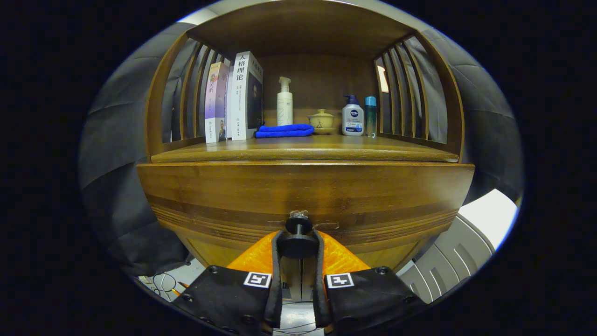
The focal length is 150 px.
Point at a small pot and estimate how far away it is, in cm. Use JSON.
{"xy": [322, 119], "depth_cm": 39.1}
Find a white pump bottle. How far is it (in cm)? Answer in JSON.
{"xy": [285, 96], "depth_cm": 36.4}
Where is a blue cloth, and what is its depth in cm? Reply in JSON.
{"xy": [299, 129], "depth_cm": 34.8}
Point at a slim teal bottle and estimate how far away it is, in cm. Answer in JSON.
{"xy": [370, 99], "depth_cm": 36.9}
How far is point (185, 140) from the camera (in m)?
0.267
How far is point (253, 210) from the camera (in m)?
0.154
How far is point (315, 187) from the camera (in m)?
0.144
